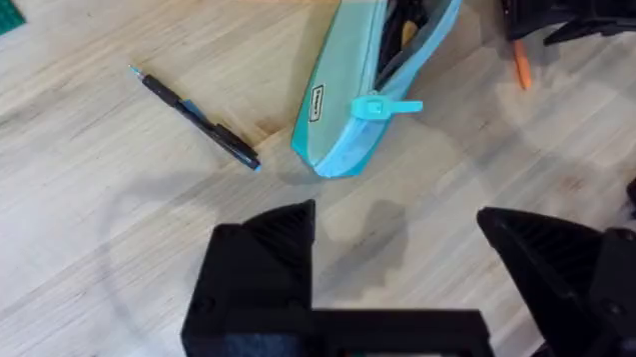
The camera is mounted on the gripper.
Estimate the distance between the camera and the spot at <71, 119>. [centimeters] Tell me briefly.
31.8 cm or so.
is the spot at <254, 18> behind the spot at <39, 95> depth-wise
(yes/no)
Yes.
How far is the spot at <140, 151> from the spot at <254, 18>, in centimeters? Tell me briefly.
My estimate is 17.0 cm.
